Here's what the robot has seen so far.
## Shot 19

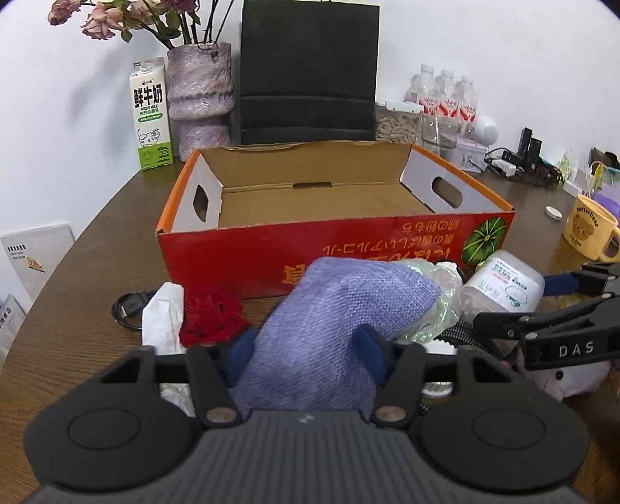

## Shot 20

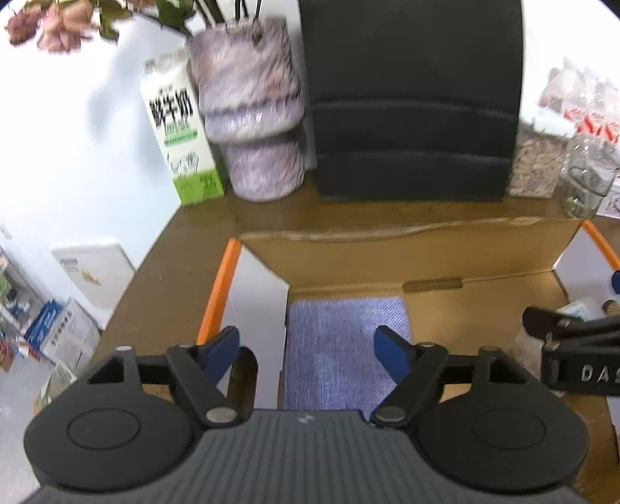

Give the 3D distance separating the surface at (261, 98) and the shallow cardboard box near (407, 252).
roughly 22.8 centimetres
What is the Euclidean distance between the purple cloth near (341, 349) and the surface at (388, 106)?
roughly 25.9 centimetres
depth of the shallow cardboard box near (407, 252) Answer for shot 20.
roughly 22.6 centimetres
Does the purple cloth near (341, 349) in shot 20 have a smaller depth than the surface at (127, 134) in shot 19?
yes
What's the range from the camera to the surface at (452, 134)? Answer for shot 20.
roughly 29.1 centimetres
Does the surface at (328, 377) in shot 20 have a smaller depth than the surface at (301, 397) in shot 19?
no
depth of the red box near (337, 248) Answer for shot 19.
roughly 21.7 centimetres
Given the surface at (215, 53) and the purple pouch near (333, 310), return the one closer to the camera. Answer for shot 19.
the purple pouch near (333, 310)
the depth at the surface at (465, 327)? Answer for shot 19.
roughly 19.1 centimetres
